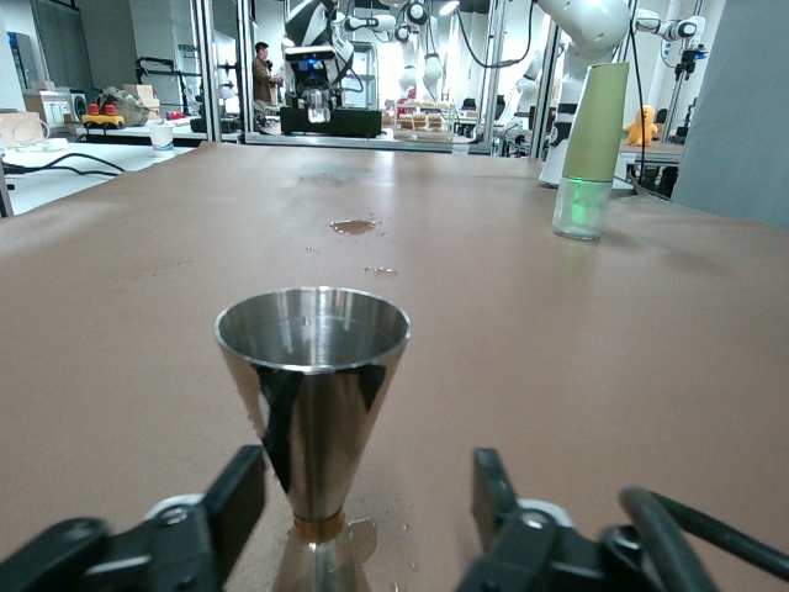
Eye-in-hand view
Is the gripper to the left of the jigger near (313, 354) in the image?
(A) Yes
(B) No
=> (B)
